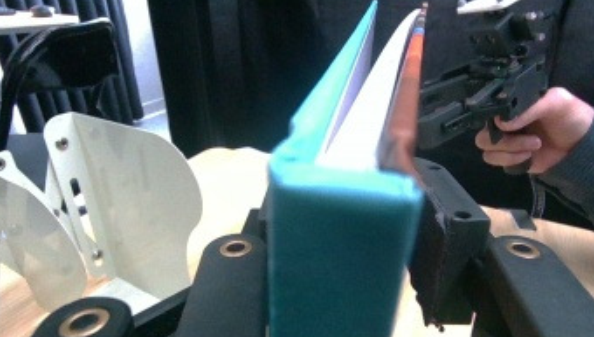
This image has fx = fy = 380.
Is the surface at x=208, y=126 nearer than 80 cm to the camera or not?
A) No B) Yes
A
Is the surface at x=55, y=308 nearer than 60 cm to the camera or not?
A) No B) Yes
B
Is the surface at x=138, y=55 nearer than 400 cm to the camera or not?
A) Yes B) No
A
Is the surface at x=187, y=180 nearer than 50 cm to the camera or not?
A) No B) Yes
B
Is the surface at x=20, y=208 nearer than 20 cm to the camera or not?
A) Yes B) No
B
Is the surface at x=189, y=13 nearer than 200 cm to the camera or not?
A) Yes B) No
A
